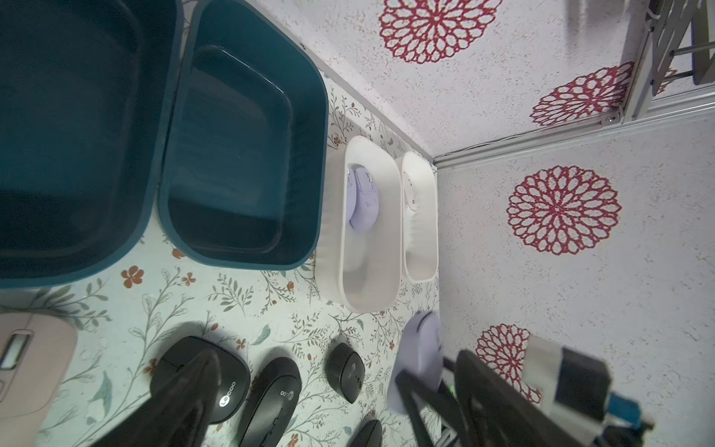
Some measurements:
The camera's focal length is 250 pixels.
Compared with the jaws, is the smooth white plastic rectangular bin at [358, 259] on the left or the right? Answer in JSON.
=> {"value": "right"}
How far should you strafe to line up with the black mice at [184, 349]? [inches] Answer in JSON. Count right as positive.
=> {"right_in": -6}
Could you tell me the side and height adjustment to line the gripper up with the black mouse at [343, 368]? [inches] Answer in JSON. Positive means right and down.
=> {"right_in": 0, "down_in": 10}
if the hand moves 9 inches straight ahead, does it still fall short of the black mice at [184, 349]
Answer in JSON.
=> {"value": false}
